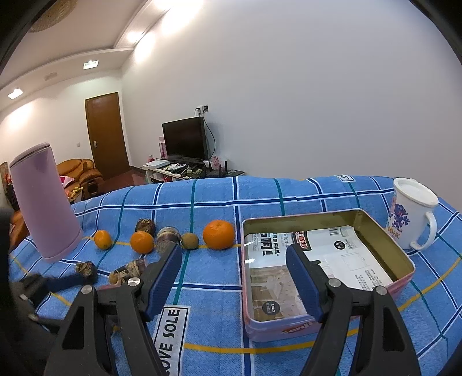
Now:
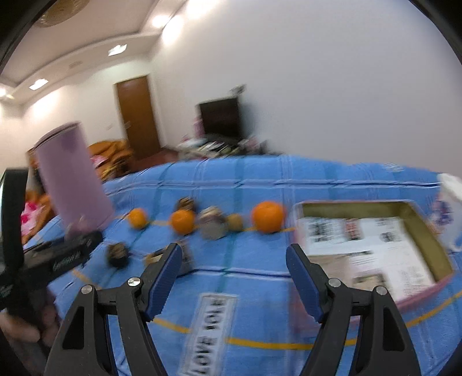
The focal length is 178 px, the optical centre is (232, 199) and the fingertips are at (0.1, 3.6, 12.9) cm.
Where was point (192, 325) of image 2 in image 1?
[155, 333]
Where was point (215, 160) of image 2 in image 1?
[174, 183]
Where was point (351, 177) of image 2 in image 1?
[301, 192]
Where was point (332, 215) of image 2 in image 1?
[281, 229]
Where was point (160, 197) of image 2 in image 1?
[123, 218]
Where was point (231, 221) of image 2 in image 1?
[185, 240]
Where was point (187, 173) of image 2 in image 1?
[148, 195]
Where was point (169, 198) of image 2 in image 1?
[131, 219]
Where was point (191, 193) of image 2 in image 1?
[151, 214]
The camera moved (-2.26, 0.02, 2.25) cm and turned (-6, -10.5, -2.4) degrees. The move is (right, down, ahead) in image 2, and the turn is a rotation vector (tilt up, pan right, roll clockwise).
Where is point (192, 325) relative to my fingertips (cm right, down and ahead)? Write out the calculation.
Same point in image 1: (155, 333)
Lens distortion: too large to triangulate
Depth by eye ≈ 13.9 cm
Right of the camera ≈ -3.9 cm
Down from the camera ≈ 12.4 cm
Offset = (right, down, depth) - fingertips = (-3.9, 12.4, 13.9) - (0.1, 3.6, 12.9) = (-4.0, 8.8, 1.0) cm
Is that point where the fingertips would close? no
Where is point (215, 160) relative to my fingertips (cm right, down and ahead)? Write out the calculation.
Same point in image 1: (174, 183)
Lens distortion: small
Corrected for the turn = (174, 183) rotated by (6, 10.5, 2.4) degrees = (209, 163)
Disparity in x = 209 - 215 = -6 px, too small to triangulate
Depth by eye ≈ 33.9 cm
Right of the camera = (x - centre x) × depth / focal length = (215 - 232) × 33.9 / 178 = -3.2 cm
Down from the camera = (y - centre y) × depth / focal length = (160 - 199) × 33.9 / 178 = -7.4 cm
Offset = (right, down, depth) - fingertips = (-3.2, -7.4, 33.9) - (0.1, 3.6, 12.9) = (-3.3, -11.0, 21.0) cm
Is that point where the fingertips would close? no
